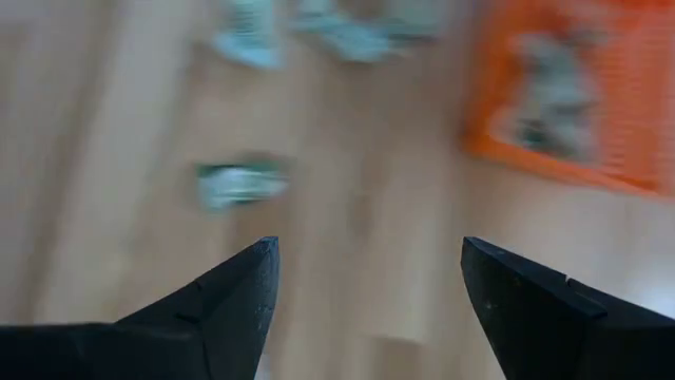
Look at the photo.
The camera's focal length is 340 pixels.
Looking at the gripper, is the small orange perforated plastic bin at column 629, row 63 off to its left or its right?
right
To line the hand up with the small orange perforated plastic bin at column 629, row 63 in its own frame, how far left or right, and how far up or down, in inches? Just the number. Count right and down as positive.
(7.5, -2.2)
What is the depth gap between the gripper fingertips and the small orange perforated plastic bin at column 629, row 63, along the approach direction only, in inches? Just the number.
6.2
